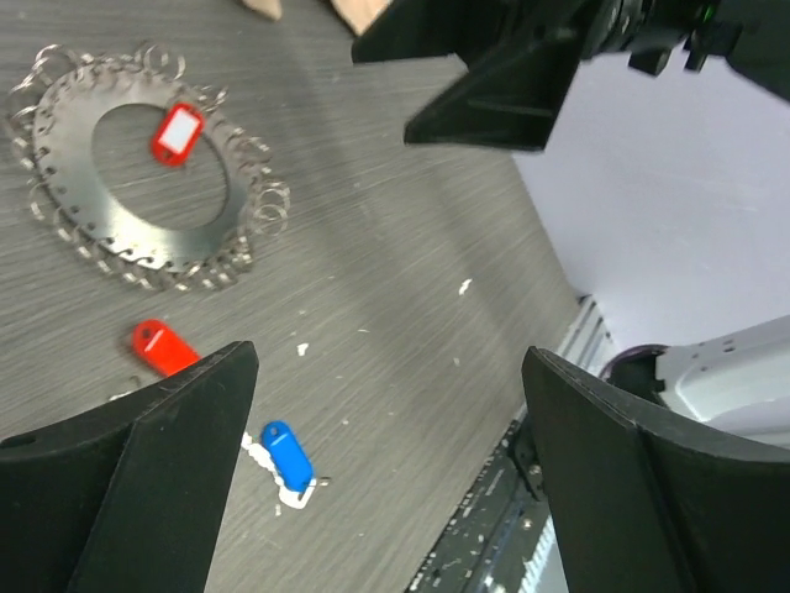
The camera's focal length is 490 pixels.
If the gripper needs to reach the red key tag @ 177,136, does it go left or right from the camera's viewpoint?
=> left
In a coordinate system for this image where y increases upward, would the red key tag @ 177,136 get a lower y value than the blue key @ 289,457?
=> no
